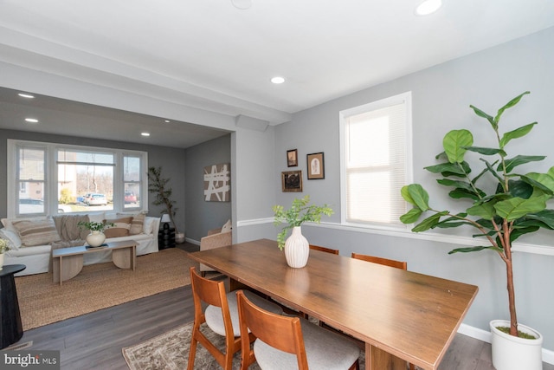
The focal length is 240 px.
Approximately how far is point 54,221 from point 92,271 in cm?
158

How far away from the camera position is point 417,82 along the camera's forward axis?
8.40 feet

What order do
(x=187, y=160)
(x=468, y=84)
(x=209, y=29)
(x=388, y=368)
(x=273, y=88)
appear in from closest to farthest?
(x=388, y=368)
(x=209, y=29)
(x=468, y=84)
(x=273, y=88)
(x=187, y=160)

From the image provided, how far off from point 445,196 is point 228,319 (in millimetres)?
2294

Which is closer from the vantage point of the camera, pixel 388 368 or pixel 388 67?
pixel 388 368

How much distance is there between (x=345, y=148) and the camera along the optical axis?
10.6 ft

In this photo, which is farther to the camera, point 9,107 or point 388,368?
point 9,107

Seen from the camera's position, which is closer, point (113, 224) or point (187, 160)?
point (113, 224)

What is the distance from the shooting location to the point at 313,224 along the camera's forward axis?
3598mm

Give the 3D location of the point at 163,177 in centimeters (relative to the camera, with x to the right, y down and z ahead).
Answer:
(-304, -21, 637)

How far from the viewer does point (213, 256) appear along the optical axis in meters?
2.01

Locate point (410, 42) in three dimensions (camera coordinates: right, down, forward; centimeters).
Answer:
(115, -123, 205)

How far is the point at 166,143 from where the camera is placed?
6.04 m

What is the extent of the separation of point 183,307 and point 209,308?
56.0 inches

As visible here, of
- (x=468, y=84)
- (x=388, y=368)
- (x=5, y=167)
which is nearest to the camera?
(x=388, y=368)

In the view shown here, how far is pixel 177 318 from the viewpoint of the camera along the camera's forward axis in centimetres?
261

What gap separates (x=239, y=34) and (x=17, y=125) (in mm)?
4999

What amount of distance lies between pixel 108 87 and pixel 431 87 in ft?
11.3

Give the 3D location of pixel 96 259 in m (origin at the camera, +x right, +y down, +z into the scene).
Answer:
(-3.41, 1.40, 4.51)

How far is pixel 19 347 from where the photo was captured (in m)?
2.13

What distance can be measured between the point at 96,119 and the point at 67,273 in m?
2.52

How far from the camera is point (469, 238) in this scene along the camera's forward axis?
7.36 ft

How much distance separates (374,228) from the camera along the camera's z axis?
2.91 metres
